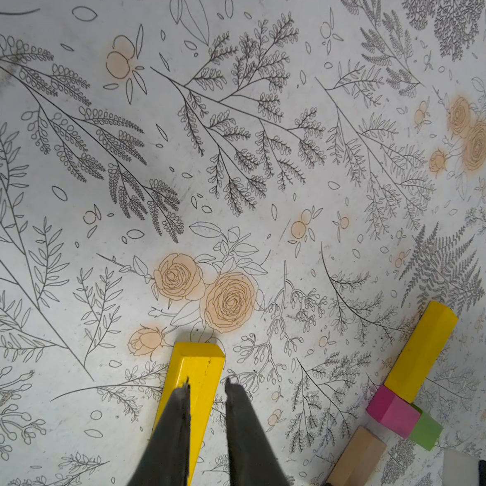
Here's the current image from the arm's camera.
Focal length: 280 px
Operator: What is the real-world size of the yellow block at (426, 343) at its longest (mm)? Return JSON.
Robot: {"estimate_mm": 90}
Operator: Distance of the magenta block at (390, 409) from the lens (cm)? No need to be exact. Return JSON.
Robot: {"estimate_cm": 26}
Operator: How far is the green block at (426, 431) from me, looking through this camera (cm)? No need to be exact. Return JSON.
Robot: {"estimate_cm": 30}
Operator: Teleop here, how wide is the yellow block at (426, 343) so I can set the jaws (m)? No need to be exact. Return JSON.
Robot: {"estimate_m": 0.03}
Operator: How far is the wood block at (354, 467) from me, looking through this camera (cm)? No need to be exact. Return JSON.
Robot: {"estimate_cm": 26}
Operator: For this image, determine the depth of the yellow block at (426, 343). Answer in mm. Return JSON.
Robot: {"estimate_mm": 262}
